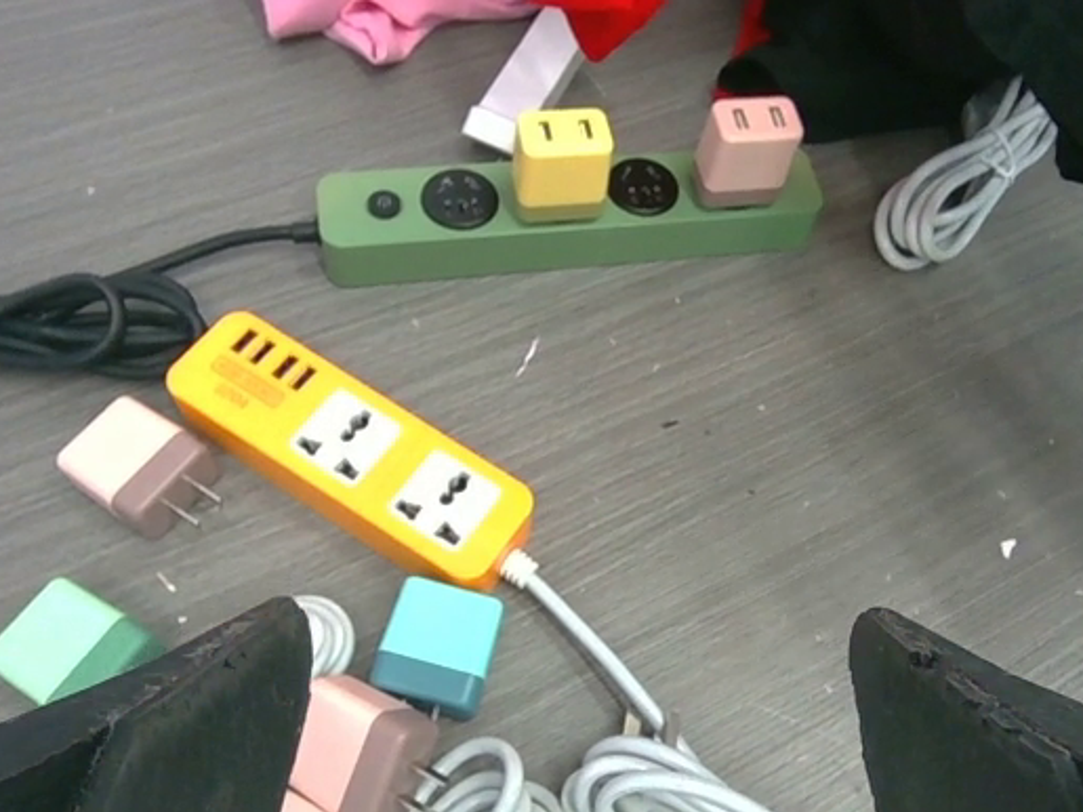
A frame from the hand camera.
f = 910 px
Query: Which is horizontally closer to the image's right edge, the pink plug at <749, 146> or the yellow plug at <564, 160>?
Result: the pink plug
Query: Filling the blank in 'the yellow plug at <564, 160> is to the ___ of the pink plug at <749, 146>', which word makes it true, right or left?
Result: left
